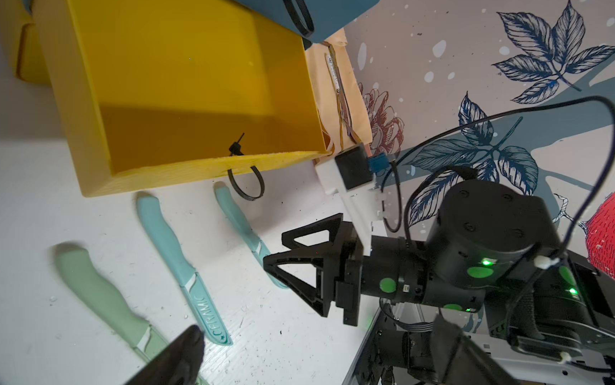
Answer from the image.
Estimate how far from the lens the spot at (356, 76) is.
72.1 cm
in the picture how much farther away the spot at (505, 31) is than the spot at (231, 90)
27.0 cm
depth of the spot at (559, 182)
52.0 cm
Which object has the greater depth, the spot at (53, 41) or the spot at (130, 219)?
the spot at (130, 219)
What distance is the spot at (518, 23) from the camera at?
49.7 cm
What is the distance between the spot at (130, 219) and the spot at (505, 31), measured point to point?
75.0 cm
